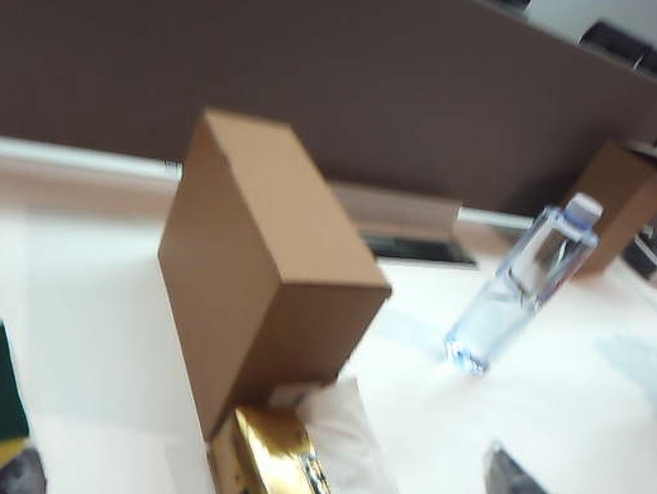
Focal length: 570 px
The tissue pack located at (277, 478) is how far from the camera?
About 38.0 cm from the camera.
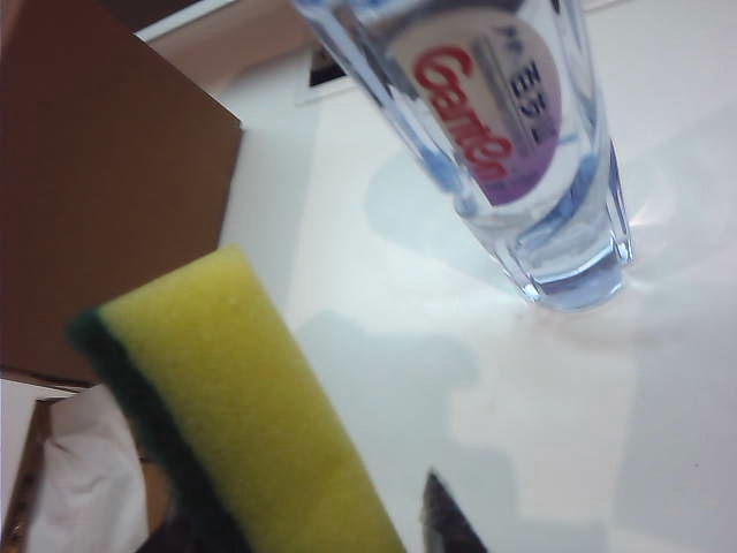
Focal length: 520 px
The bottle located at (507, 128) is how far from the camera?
About 13.6 cm from the camera.
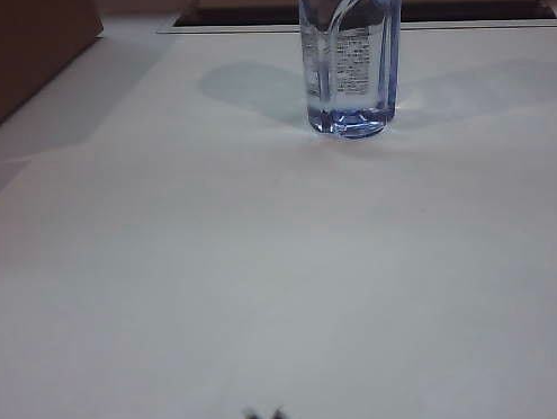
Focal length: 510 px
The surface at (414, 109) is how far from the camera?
About 36.8 cm from the camera.
